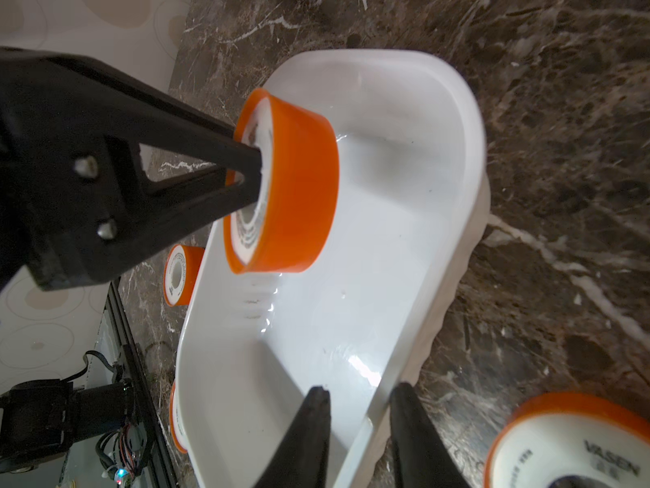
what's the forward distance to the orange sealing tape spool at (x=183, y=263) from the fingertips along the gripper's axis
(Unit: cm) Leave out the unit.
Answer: 22.1
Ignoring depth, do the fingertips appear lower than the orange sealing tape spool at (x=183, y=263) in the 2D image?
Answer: yes
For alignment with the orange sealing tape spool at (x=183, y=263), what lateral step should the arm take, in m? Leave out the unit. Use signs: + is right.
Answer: -0.216
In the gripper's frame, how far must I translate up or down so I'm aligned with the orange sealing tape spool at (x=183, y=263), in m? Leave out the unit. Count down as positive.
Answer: 0.081
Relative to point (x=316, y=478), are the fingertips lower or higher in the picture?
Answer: higher
